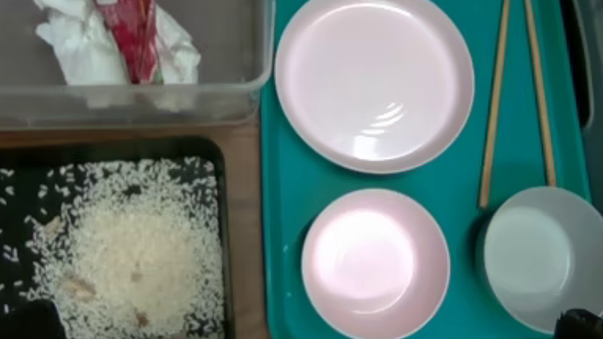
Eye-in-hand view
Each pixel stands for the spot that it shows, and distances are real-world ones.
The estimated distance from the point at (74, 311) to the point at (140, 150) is 14.2 centimeters.
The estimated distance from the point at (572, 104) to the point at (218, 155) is 34.2 centimeters.
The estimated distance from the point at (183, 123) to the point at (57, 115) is 10.0 centimeters.
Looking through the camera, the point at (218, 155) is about 43.7 centimeters away.
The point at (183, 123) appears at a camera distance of 44.8 centimeters.
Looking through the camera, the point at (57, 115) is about 40.9 centimeters away.
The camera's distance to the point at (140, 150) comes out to 45.0 centimeters.
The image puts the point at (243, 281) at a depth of 44.5 centimeters.
